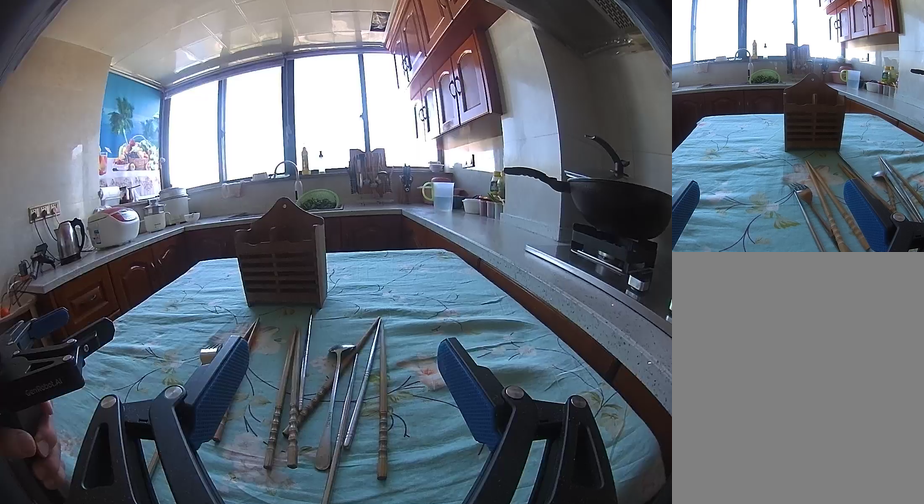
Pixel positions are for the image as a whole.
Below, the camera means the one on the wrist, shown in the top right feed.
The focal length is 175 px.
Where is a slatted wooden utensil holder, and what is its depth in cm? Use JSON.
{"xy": [812, 119], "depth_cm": 39.6}
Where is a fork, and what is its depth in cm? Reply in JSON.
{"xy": [804, 196], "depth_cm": 25.2}
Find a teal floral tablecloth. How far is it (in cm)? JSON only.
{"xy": [741, 163], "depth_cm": 36.5}
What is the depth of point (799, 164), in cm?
36.6
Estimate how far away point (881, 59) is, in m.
1.328
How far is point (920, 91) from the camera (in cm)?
72.0
